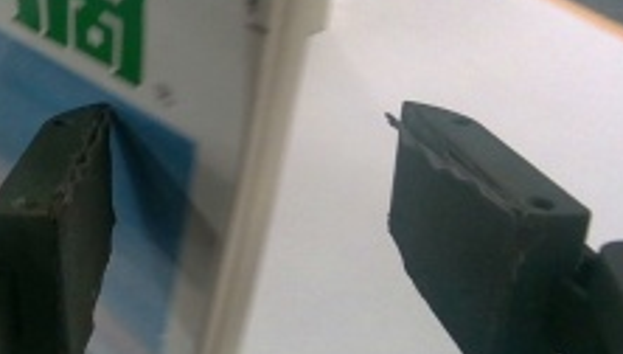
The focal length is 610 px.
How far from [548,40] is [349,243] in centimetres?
21.3

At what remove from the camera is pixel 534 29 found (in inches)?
16.59

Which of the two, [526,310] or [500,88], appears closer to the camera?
[526,310]

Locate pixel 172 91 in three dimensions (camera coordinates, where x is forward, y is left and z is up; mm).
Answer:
(102, 24, 15)

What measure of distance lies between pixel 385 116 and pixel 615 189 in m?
0.117

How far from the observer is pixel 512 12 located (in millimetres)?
432

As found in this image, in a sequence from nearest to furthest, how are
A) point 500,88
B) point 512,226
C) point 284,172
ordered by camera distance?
1. point 512,226
2. point 284,172
3. point 500,88

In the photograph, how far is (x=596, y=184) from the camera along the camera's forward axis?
340 mm

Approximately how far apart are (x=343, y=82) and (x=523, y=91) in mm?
104

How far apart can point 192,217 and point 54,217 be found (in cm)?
4.9

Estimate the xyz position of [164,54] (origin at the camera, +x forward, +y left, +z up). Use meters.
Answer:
(0.089, 0.022, 0.018)

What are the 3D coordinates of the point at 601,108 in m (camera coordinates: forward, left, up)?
(0.377, -0.162, 0.041)

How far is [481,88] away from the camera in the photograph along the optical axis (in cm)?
37.8

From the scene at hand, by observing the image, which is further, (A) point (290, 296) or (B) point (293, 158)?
(B) point (293, 158)

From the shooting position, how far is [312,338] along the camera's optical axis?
0.873 feet

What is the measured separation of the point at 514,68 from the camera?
39.4cm

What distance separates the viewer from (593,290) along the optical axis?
0.246 feet

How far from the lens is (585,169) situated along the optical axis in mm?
344

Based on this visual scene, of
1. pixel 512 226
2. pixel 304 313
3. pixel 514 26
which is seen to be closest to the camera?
pixel 512 226

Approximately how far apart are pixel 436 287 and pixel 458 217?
0.013m

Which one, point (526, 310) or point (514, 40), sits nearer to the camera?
point (526, 310)

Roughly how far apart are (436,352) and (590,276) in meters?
0.203

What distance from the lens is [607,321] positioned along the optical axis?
71mm
